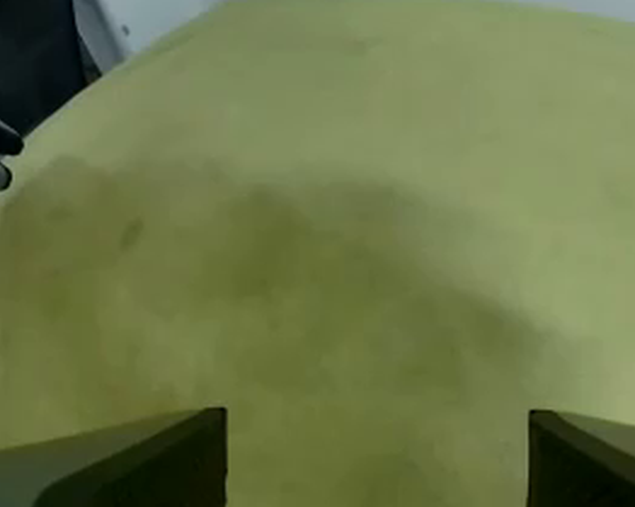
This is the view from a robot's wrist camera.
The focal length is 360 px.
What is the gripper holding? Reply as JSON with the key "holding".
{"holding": null}
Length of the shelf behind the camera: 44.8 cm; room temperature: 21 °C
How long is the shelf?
44.8 cm
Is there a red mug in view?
No, there is no red mug in view.
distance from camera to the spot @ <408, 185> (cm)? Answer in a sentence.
The spot @ <408, 185> appears at a camera distance of 21.0 cm.
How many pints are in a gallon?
8 pints
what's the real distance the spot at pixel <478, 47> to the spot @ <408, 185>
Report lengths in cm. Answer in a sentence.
Measured in 3D, the distance from the spot at pixel <478, 47> to the spot @ <408, 185> is 19.3 cm.
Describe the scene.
A broad yellow-green surface fills most of the view, with a soft, darker shadow across it. Two dark gripper fingers show at the lower left and lower right, with nothing between them. Some dark and pale shapes are partly visible along the top and left edges.
